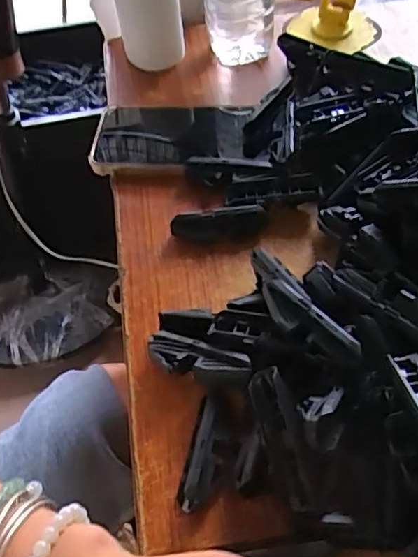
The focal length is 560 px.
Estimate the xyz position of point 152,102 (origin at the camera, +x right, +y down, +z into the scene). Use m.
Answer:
(-0.055, -0.170, 0.539)

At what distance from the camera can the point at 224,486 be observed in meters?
0.315

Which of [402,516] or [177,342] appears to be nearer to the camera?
[402,516]

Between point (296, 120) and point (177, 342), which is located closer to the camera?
point (177, 342)

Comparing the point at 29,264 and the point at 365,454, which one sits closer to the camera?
the point at 365,454

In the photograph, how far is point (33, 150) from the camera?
969 mm

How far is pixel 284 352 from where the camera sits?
329mm

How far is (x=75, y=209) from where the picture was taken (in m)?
1.111

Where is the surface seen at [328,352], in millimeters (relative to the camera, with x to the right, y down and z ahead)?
(67, 41, 308)

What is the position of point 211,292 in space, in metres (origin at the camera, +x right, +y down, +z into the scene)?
(0.002, 0.010, 0.406)

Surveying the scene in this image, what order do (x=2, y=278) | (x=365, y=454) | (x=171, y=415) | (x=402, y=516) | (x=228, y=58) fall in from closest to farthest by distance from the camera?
1. (x=402, y=516)
2. (x=365, y=454)
3. (x=171, y=415)
4. (x=228, y=58)
5. (x=2, y=278)

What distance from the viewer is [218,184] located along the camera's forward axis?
45.4 centimetres

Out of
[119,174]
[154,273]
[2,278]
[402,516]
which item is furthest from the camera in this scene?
[2,278]

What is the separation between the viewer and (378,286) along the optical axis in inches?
13.42

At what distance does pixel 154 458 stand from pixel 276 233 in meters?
0.189

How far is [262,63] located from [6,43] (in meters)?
0.301

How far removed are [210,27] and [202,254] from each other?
275 millimetres

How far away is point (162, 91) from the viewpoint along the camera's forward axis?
54.4 centimetres

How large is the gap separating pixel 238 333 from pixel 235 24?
0.348 metres

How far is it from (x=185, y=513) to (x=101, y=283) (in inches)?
31.53

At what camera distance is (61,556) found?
0.833ft

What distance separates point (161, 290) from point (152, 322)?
2.8cm

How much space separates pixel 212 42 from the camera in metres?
0.577
